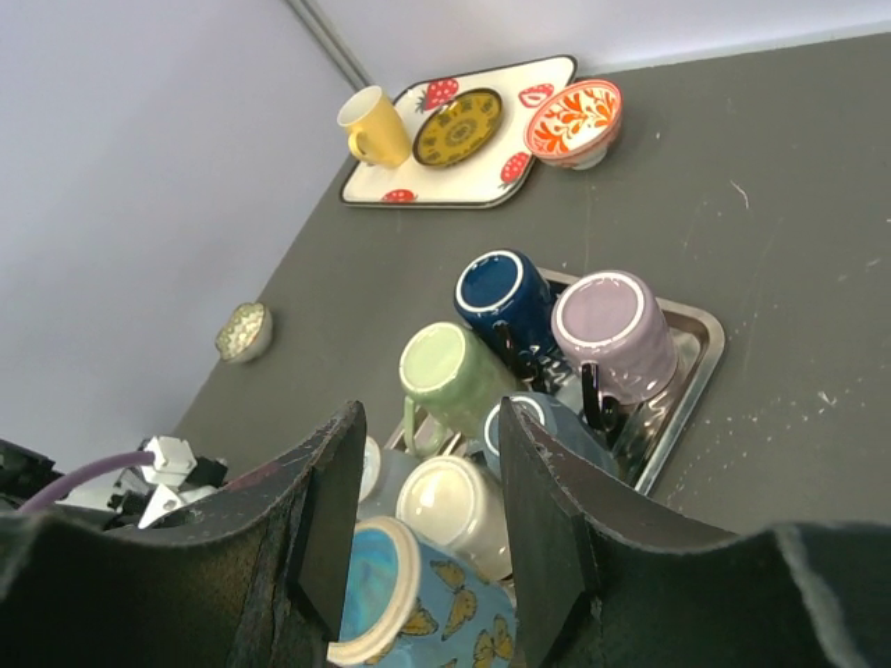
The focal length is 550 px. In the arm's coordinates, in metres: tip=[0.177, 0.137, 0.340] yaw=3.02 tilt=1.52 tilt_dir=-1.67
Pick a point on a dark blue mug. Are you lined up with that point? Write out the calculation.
Dark blue mug: pixel (506, 299)
Where the gripper would land, going straight down: (675, 612)
Gap right in the image ~ -0.068 m
Gap up in the image ~ 0.249 m
Image right, in the arm's axes = (cos(yaw), sin(yaw)) = (cos(3.02), sin(3.02)) = (-0.993, 0.121)
Image up, in the arm's axes = (-sin(yaw), cos(yaw)) = (-0.121, -0.993)
Move = gap right * image right + gap up * image up = -0.068 * (-0.993, 0.121) + 0.249 * (-0.121, -0.993) = (0.037, -0.255) m
New position = tip + move = (0.177, 0.137) + (0.037, -0.255) = (0.214, -0.118) m
Length of the move = sqrt(0.037**2 + (-0.255)**2) = 0.258 m
Lined up (within 0.02 m)? 0.258 >= 0.02, so no
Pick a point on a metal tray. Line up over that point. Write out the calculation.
Metal tray: pixel (645, 444)
Where the gripper would land, going straight down: (675, 612)
Gap right in the image ~ 0.008 m, after correcting for the viewing angle (in raw pixels, the point is left of the landing spot)
Gap up in the image ~ 0.125 m
Image right, in the arm's axes = (cos(yaw), sin(yaw)) = (cos(3.02), sin(3.02)) = (-0.993, 0.121)
Image up, in the arm's axes = (-sin(yaw), cos(yaw)) = (-0.121, -0.993)
Move = gap right * image right + gap up * image up = 0.008 * (-0.993, 0.121) + 0.125 * (-0.121, -0.993) = (-0.023, -0.123) m
New position = tip + move = (0.177, 0.137) + (-0.023, -0.123) = (0.154, 0.014) m
Length of the move = sqrt((-0.023)**2 + (-0.123)**2) = 0.125 m
Lined up before moving (within 0.02 m)? 0.125 >= 0.02, so no
